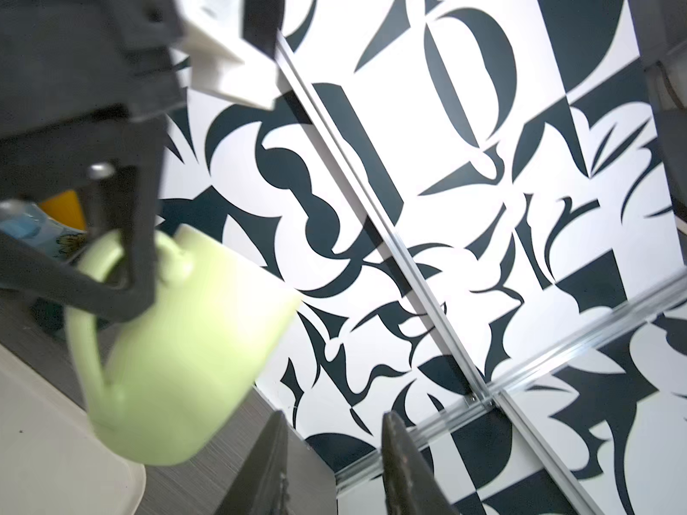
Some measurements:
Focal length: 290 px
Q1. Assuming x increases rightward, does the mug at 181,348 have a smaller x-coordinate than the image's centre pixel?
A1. yes

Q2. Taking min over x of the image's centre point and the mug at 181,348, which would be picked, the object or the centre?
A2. the object

